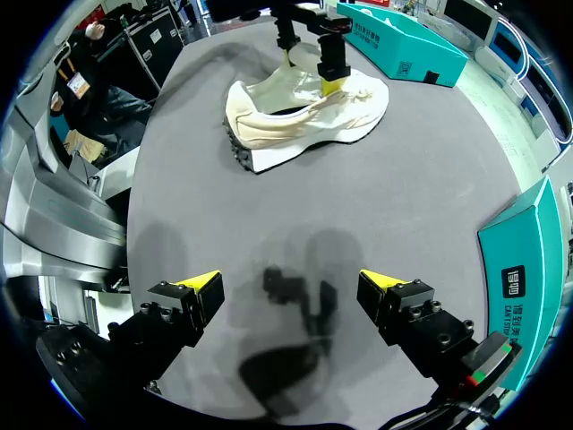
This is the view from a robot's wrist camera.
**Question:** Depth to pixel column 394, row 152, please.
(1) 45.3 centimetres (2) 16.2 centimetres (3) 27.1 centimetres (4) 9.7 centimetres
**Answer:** (3) 27.1 centimetres

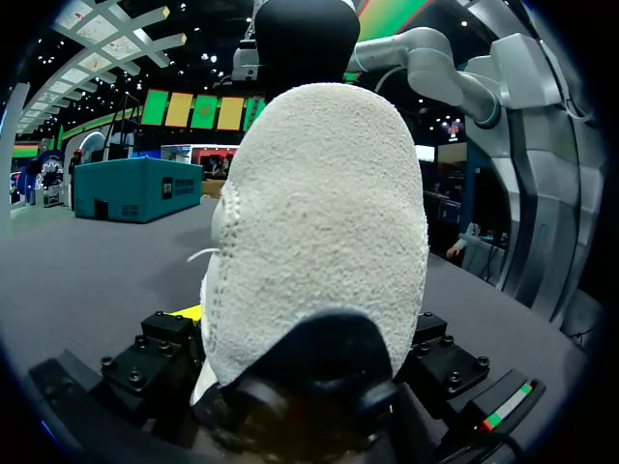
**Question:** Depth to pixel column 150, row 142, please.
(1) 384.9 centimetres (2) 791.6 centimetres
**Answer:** (1) 384.9 centimetres

